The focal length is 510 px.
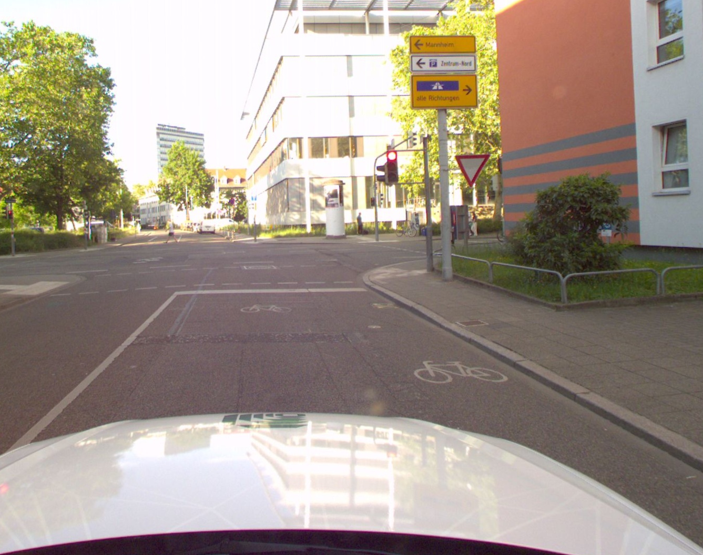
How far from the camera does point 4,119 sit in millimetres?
25182

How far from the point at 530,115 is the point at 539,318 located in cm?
1055

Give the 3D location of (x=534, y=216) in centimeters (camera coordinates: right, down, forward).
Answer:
(328, -116, 1024)

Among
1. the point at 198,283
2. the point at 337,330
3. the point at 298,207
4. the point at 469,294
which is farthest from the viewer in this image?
the point at 298,207

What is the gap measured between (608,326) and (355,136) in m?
42.8

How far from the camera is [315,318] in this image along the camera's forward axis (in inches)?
322

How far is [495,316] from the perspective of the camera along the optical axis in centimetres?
817

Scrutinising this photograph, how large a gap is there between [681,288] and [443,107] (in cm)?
539

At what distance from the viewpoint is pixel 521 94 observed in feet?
55.0

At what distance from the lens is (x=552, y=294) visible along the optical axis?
890cm

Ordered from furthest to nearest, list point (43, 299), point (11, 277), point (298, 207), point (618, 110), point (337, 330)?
point (298, 207) > point (11, 277) > point (618, 110) > point (43, 299) > point (337, 330)

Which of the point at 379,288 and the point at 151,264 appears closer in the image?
the point at 379,288

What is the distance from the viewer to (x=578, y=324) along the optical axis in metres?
7.39

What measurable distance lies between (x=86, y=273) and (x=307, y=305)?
10.8 metres

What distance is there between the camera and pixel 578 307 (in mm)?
8398

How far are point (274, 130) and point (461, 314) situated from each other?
161 feet

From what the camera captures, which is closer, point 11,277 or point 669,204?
point 669,204

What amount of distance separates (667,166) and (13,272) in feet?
66.2

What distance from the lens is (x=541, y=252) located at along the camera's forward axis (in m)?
9.88

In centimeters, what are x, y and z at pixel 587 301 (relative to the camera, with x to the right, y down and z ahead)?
(338, 30, 846)

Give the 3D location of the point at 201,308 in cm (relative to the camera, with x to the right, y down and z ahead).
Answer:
(-275, 56, 899)

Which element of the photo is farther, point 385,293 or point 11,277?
point 11,277

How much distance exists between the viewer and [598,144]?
1409cm
